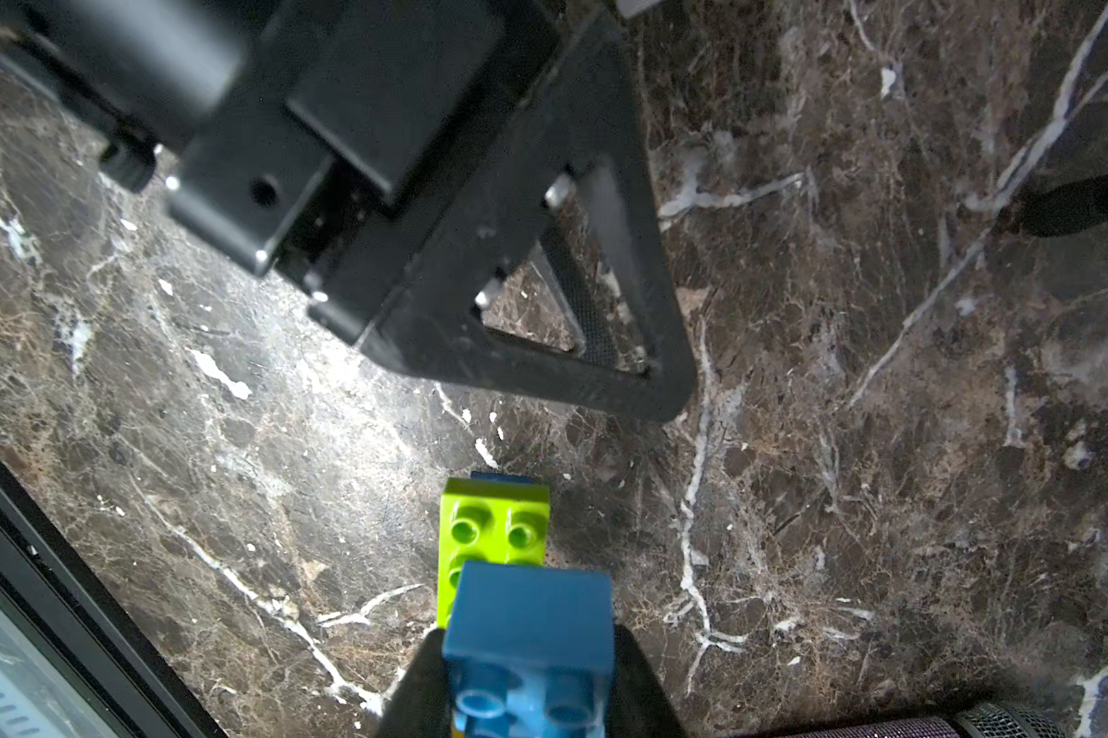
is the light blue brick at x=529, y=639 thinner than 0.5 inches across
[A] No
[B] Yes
[A] No
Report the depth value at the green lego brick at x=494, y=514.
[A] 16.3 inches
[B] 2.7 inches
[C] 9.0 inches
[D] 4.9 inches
[D] 4.9 inches
